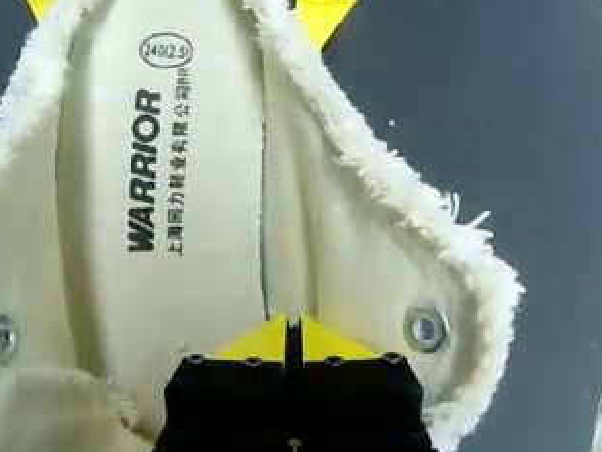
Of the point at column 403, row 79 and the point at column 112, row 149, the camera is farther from the point at column 403, row 79.
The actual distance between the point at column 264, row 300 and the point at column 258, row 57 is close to 3.1 inches.
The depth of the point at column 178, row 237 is 4.9 inches.
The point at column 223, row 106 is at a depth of 4.9 inches.
